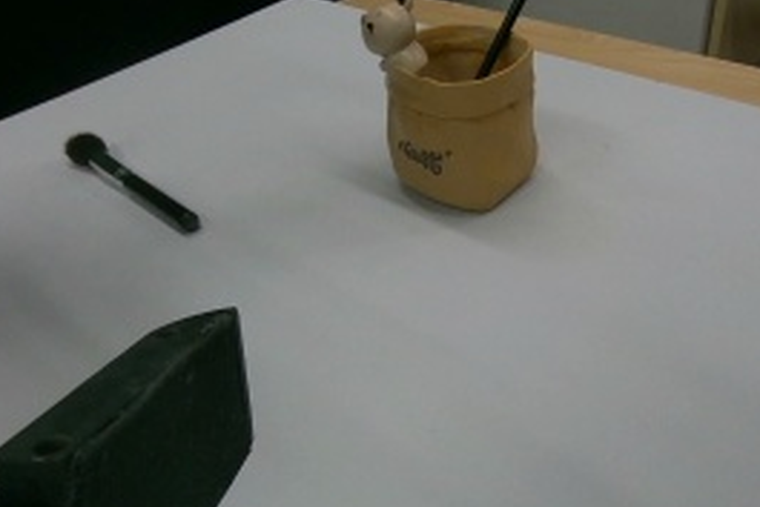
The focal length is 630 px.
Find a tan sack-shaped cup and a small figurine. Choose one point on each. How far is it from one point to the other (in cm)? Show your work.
Tan sack-shaped cup: at (460, 118), depth ≈ 30.5 cm
Small figurine: at (388, 24), depth ≈ 29.9 cm
Gap in the image plane ≈ 5.6 cm
Depth gap = 30.5 - 29.9 = 0.6 cm
Straight-line distance = √(gap in the image plane² + depth gap²) = √(5.6² + 0.6²) = 5.6 cm
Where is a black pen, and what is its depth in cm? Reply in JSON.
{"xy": [87, 156], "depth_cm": 41.6}
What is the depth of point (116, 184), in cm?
39.3
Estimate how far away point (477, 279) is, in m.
0.307
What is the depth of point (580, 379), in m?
0.258
